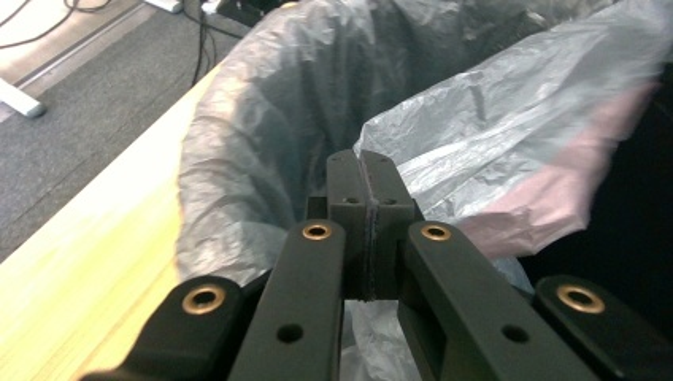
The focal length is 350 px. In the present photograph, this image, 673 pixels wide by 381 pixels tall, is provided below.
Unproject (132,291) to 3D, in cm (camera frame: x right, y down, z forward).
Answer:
(-22.9, 11.3, 38.5)

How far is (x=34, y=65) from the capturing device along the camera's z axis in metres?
1.424

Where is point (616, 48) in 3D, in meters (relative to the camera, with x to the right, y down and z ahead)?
(0.132, -0.067, 0.161)

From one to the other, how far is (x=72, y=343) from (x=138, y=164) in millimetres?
225

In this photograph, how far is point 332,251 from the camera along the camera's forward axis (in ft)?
0.236

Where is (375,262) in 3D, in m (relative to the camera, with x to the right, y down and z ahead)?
(0.010, 0.019, 0.092)

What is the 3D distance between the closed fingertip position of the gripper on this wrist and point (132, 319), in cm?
37.6

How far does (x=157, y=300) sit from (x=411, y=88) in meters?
0.347

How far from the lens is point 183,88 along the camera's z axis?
54.59 inches

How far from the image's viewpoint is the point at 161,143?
19.14 inches

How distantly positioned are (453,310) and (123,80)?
168.3 centimetres

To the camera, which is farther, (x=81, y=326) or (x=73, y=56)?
(x=73, y=56)

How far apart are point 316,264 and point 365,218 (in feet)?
0.082

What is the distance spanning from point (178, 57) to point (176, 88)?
0.607 ft

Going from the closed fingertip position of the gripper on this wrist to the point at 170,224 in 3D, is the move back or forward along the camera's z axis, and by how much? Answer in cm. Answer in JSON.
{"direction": "forward", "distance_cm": 31.8}

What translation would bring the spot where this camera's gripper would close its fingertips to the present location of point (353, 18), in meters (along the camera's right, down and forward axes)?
(0.007, -0.113, 0.127)

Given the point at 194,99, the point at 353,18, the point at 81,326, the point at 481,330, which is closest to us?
the point at 481,330

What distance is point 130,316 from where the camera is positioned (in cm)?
37.2

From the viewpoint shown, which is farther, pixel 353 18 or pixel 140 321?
pixel 140 321

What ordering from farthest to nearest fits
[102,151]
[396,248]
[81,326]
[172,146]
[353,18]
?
[102,151]
[172,146]
[81,326]
[353,18]
[396,248]

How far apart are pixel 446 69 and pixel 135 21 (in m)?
1.818

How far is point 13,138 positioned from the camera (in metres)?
1.243

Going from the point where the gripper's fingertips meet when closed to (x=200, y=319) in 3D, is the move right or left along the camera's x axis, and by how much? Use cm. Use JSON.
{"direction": "left", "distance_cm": 2.7}

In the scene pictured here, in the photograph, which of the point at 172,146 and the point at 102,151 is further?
the point at 102,151

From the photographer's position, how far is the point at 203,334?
5.3cm

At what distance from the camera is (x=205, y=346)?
0.167 feet

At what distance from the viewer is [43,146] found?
48.37 inches
